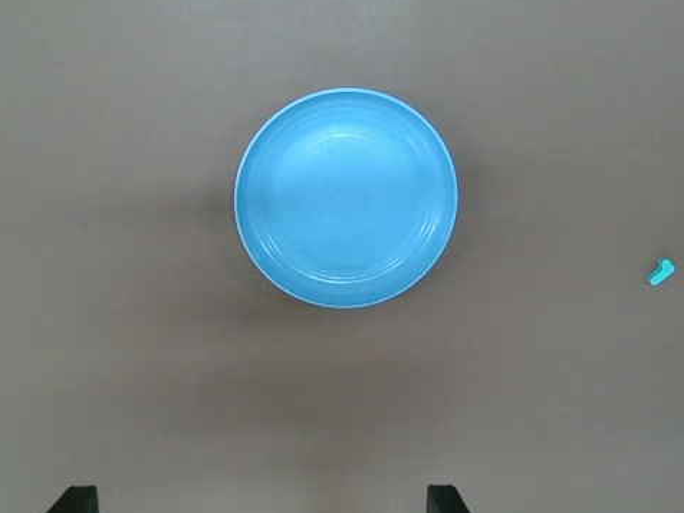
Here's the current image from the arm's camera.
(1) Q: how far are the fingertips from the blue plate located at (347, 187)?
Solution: around 38 centimeters
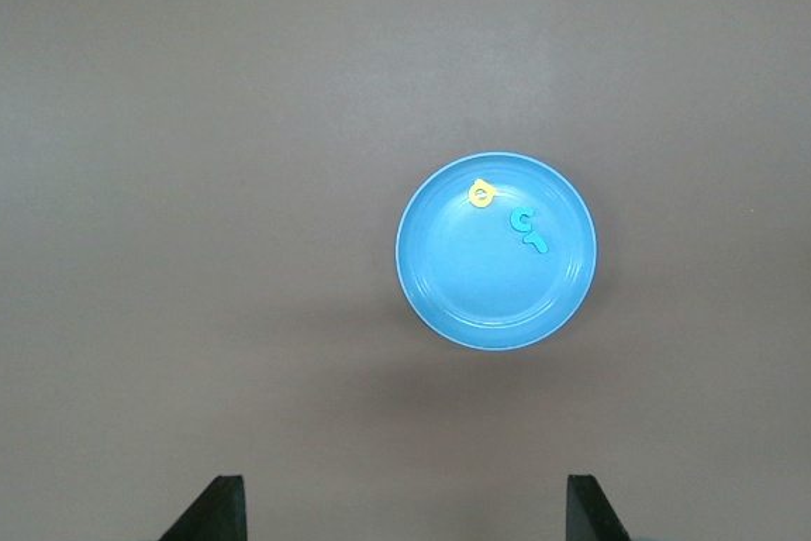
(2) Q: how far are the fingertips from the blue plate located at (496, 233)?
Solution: around 41 centimeters
